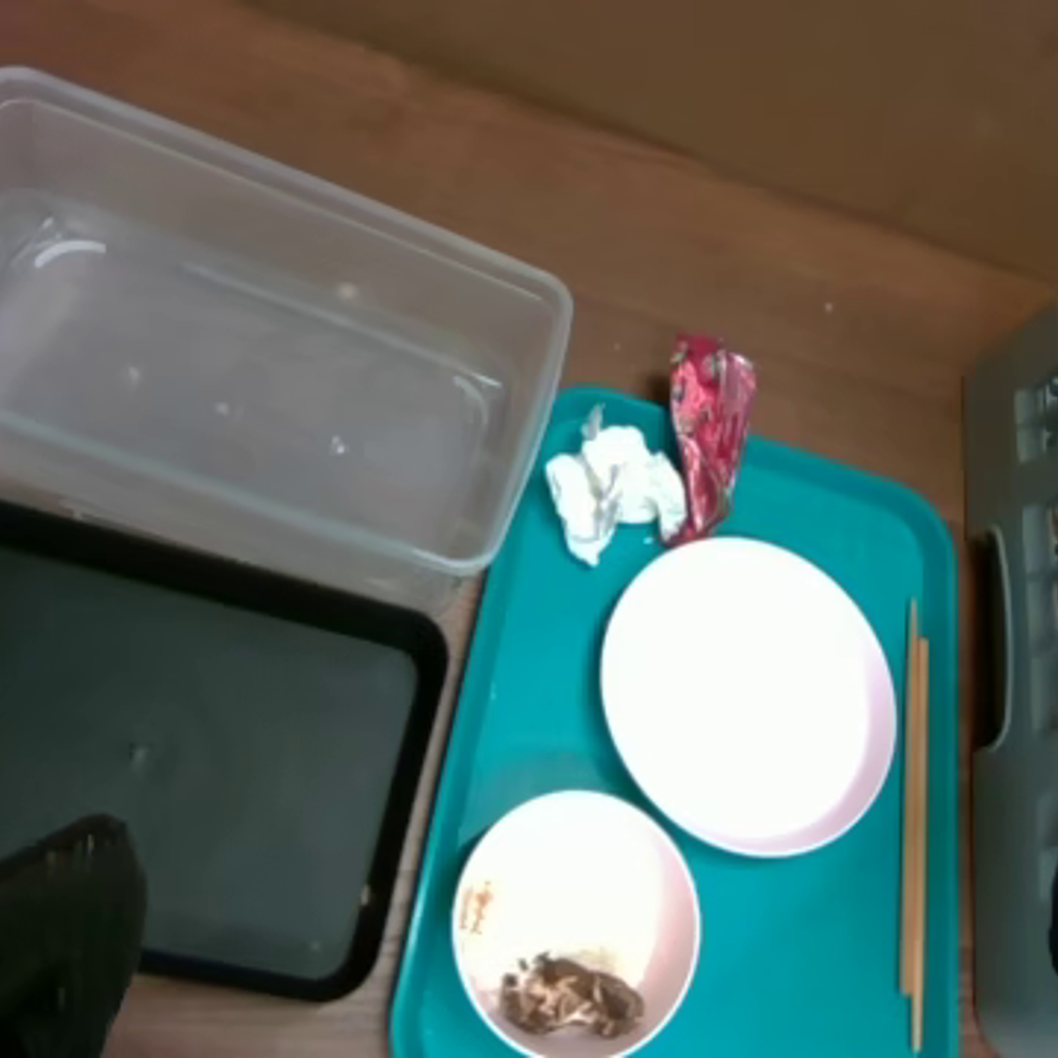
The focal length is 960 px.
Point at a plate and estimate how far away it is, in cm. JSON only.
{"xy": [747, 677], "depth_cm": 57.3}
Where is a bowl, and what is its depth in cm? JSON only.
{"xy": [577, 891], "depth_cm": 48.2}
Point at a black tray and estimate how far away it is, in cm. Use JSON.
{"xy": [54, 671], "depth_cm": 45.9}
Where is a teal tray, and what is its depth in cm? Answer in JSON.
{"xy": [792, 997], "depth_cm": 51.0}
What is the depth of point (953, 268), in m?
0.787
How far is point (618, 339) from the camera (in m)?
0.649
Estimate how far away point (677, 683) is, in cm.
55.7
